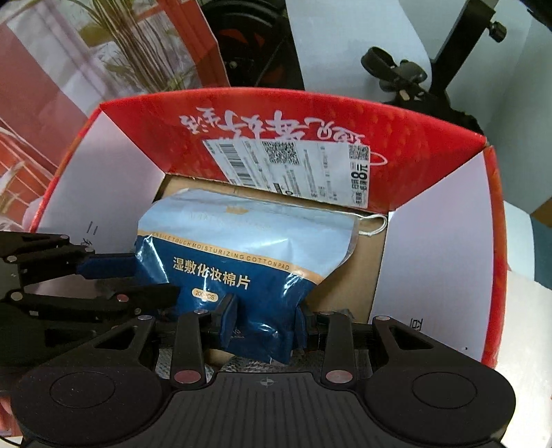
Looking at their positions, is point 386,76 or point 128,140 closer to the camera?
point 128,140

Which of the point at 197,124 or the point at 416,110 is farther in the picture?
the point at 416,110

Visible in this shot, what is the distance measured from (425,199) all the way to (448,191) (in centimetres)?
2.4

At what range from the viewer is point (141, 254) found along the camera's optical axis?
18.5cm

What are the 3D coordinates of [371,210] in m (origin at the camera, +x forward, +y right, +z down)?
(0.209, 0.093, -0.026)

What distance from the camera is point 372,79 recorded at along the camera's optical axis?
47.1cm

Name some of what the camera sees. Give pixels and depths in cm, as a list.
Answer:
- open red cardboard box (145,138): 21.4 cm

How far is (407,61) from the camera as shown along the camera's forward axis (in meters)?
0.385

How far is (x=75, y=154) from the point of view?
17.2 centimetres

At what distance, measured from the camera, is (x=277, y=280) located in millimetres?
139

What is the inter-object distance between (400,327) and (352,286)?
0.134 metres

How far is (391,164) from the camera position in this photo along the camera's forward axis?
0.495ft

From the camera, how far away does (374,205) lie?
0.201m

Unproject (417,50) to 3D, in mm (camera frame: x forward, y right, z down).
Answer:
(408, 375, -463)

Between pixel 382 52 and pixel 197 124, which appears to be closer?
pixel 197 124

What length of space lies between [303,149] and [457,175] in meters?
0.107

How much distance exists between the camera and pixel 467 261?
0.103 meters
